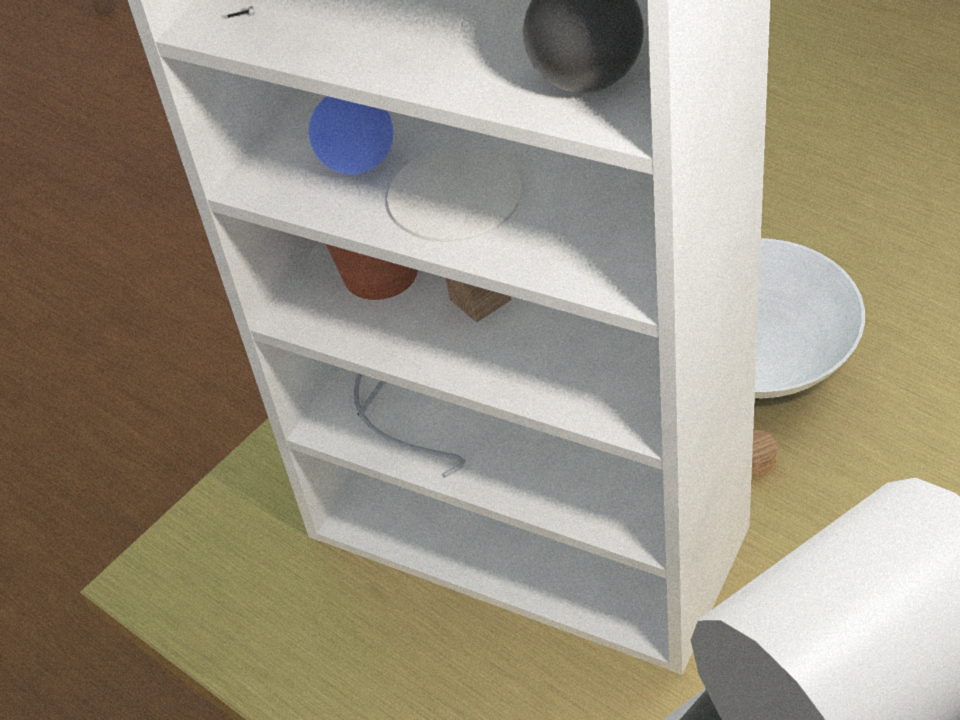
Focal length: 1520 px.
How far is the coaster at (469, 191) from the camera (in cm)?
99.8
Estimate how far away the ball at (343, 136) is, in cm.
100.1
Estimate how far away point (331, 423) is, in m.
1.23
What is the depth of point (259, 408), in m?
2.67
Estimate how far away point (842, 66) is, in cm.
168.3
